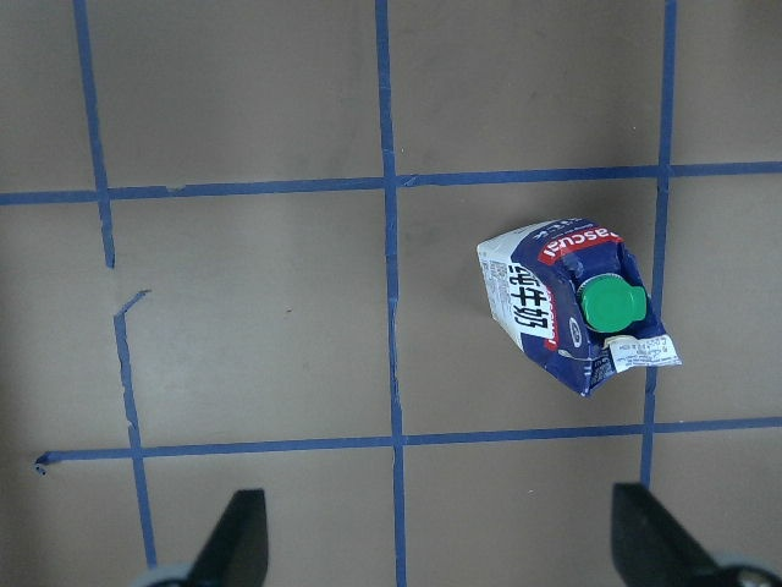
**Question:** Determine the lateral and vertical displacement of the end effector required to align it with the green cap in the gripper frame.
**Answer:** 10.9 centimetres right, 3.5 centimetres up

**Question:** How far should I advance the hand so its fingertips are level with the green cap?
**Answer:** ~15.9 centimetres

